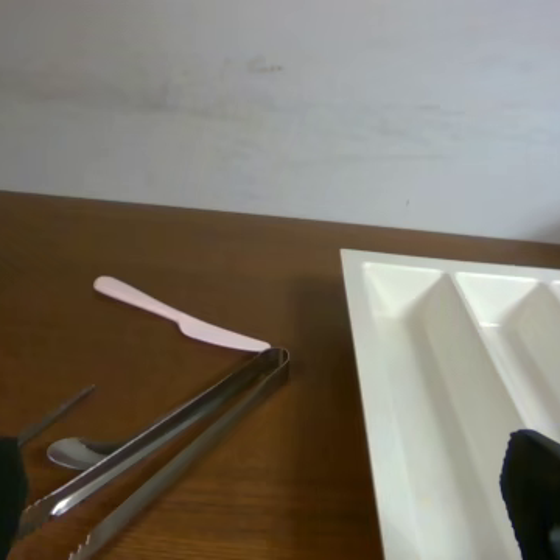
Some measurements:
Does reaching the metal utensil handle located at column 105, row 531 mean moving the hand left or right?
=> Left.
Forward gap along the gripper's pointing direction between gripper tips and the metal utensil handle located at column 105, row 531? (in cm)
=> Around 9.9 cm.
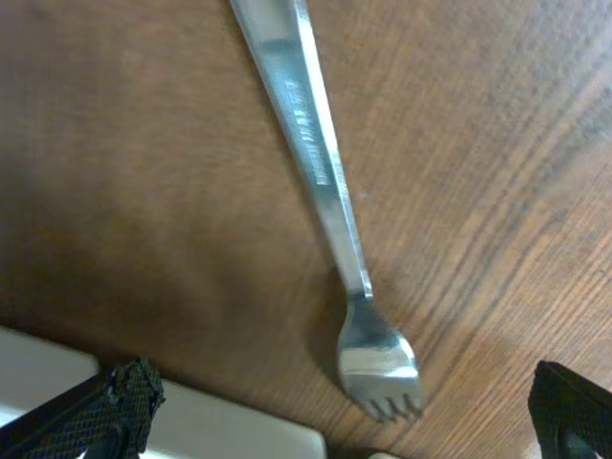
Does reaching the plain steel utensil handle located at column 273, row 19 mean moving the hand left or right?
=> Left.
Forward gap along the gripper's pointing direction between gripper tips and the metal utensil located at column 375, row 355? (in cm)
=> Around 5.1 cm.
